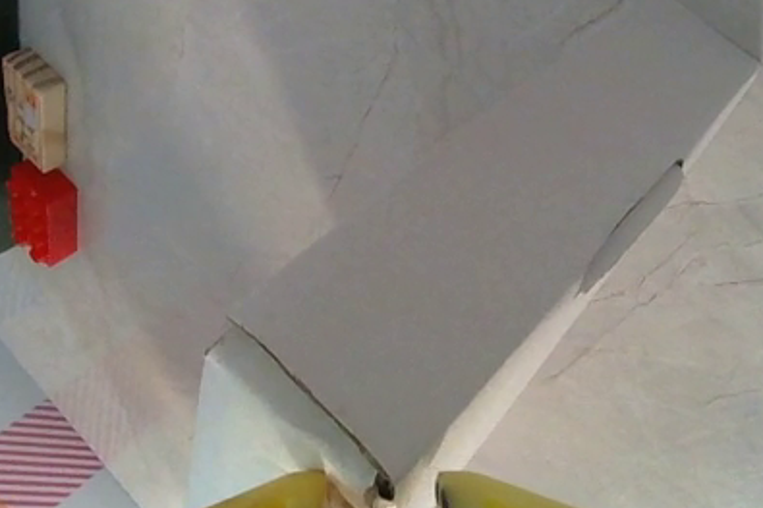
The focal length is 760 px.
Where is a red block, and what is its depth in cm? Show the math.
Pixel: (41, 196)
Edge pixels: (10, 213), (76, 213)
Apparent size = 76 - 10 = 66 px
True size ≈ 3.6 cm
Depth = focal length * true size / apparent size = 760 * 3.6 / 66 = 41.5 cm
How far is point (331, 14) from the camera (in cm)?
23.0
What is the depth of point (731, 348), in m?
0.201
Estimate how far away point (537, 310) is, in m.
0.100
